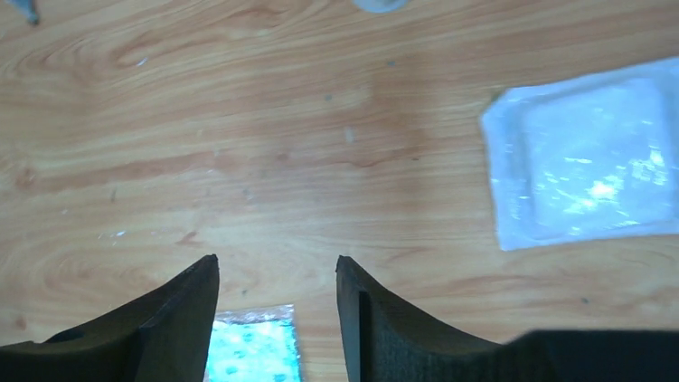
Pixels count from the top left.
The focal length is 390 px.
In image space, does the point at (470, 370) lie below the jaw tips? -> Yes.
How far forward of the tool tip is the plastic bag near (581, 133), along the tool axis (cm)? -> 8.9 cm.
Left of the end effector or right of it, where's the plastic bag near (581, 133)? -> Right.
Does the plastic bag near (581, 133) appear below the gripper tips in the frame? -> No.
